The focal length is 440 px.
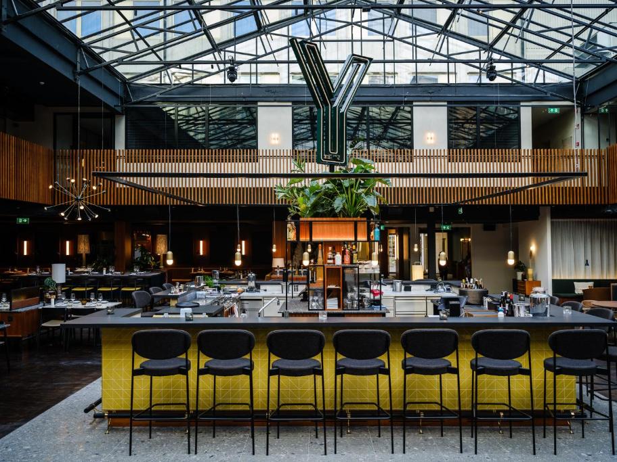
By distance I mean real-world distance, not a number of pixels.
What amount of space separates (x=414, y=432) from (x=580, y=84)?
509 inches

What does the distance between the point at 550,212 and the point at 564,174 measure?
1039 centimetres

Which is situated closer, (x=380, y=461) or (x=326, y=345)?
(x=380, y=461)

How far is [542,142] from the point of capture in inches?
641

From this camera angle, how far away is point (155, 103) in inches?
557

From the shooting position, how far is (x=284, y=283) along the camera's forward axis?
10687 millimetres

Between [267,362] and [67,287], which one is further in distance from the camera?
[67,287]

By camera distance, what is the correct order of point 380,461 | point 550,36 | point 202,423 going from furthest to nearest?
point 550,36, point 202,423, point 380,461

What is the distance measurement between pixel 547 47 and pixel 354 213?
8.76 meters

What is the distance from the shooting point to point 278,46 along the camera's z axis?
13496 millimetres

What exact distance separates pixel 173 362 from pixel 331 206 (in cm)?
304

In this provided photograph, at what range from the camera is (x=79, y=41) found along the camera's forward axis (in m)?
10.9

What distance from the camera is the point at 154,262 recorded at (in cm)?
1676

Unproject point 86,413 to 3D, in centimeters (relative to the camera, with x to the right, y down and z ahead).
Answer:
(-262, 216, 528)

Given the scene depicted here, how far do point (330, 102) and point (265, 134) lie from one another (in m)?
8.43

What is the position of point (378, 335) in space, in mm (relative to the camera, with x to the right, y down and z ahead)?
(682, 1015, 4293)

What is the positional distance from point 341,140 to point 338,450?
3.50 metres

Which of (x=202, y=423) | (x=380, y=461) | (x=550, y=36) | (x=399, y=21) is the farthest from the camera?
(x=399, y=21)

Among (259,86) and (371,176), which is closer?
(371,176)

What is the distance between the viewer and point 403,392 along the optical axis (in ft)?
14.9

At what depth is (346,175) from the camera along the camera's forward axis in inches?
174

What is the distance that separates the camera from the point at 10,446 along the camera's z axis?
4.44 m

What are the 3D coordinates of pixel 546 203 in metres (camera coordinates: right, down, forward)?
(6.85, -0.78, 12.70)
